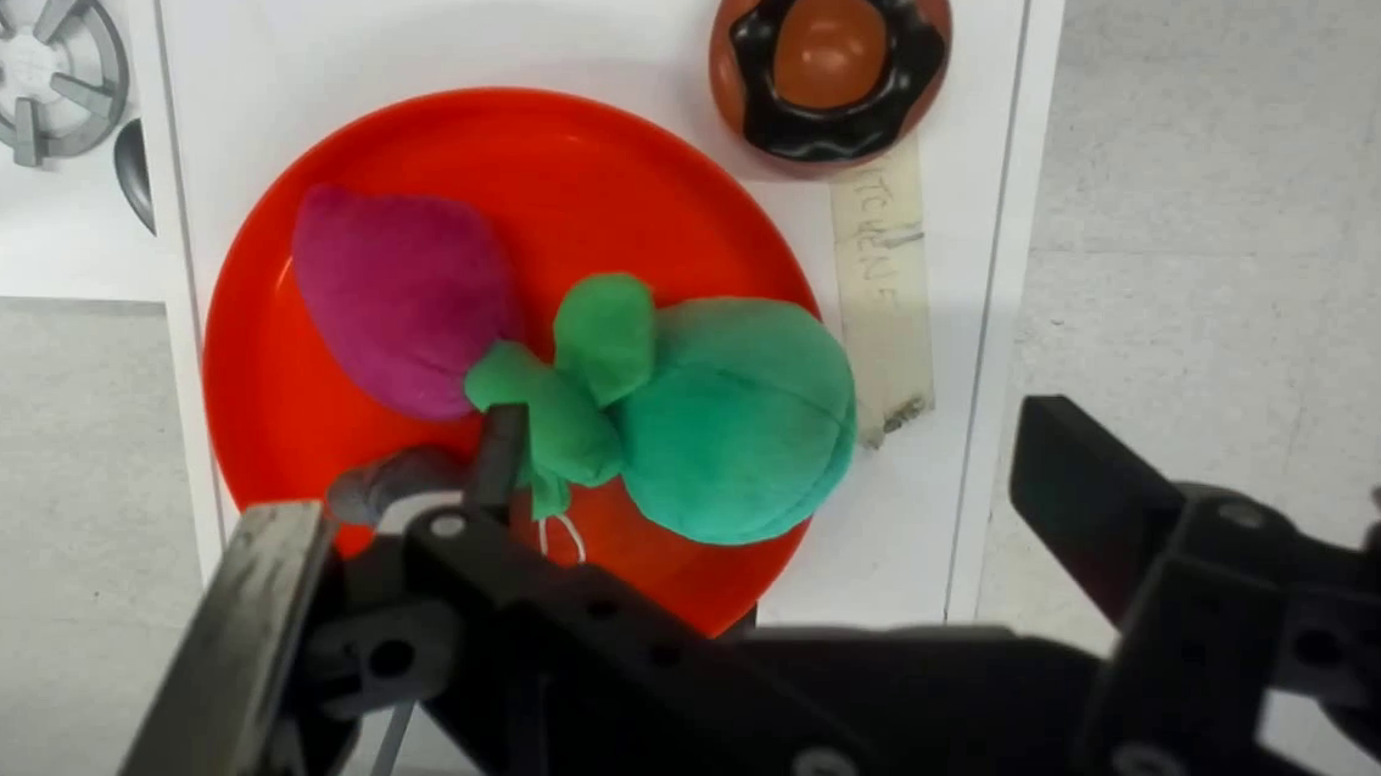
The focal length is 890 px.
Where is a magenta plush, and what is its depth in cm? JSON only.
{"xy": [397, 256], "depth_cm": 23.0}
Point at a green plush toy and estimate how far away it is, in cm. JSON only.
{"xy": [689, 400], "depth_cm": 21.5}
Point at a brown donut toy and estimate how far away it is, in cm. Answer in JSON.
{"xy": [829, 46], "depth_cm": 22.0}
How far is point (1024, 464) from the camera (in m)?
0.159
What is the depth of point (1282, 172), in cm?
104.8
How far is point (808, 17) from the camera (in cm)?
21.9
